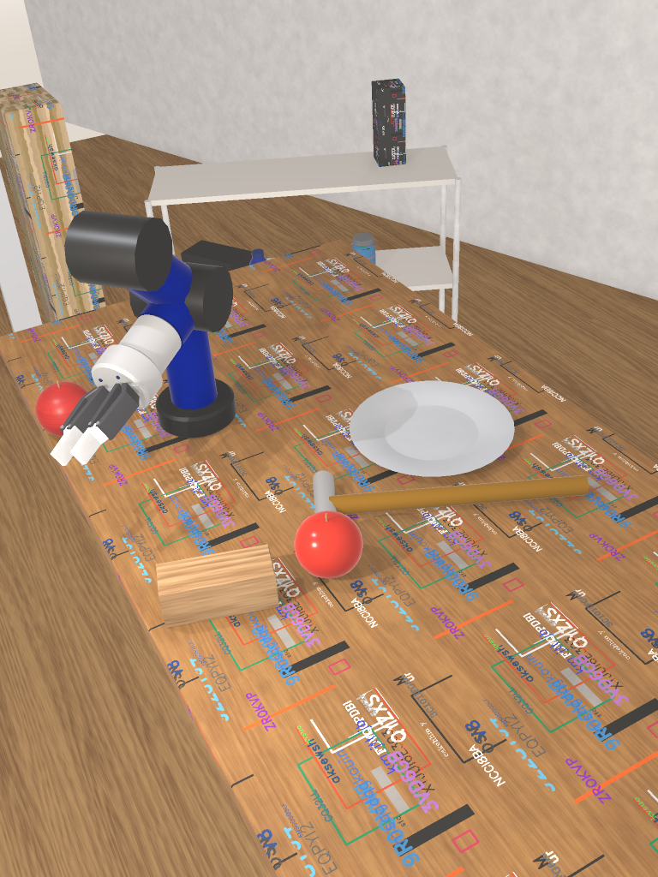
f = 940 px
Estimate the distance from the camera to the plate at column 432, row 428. 1.30 m.
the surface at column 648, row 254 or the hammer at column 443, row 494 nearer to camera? The hammer at column 443, row 494.
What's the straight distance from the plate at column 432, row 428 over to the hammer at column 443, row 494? 0.17 m.
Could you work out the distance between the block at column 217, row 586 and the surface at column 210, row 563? 0.03 m.
